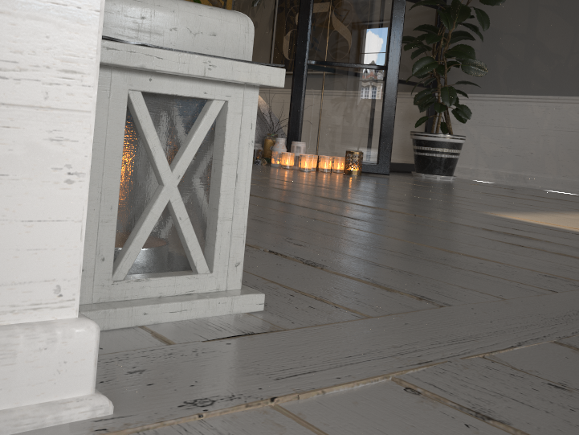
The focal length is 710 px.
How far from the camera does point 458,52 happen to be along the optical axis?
4.21 metres

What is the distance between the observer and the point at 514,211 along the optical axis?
2.84 m

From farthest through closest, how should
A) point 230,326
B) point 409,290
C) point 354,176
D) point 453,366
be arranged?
1. point 354,176
2. point 409,290
3. point 230,326
4. point 453,366

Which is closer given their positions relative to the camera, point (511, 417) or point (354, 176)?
point (511, 417)

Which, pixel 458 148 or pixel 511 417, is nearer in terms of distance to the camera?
pixel 511 417

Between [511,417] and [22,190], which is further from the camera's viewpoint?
[511,417]

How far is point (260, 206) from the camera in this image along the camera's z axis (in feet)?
7.14

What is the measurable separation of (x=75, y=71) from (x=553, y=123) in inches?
176

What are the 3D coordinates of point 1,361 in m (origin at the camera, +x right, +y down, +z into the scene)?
(-0.21, 0.11, 0.53)

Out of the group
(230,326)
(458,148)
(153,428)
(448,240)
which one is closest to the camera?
(153,428)

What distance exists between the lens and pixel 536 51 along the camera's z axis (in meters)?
4.65

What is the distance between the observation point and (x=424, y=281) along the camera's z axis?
4.18ft

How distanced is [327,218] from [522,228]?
66 cm

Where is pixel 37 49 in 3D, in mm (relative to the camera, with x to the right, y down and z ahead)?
(-191, -126, 518)

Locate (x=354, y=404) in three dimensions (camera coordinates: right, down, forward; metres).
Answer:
(0.06, 0.17, 0.68)

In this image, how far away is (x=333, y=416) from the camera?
25.4 inches

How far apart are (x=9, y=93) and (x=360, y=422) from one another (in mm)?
401

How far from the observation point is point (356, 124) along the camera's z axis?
14.3ft

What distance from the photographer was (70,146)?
55cm

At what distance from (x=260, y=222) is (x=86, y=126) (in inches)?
50.2

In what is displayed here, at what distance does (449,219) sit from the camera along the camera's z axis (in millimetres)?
2288

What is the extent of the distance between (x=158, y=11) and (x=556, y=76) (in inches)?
166

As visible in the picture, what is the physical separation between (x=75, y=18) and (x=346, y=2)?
3.94 metres
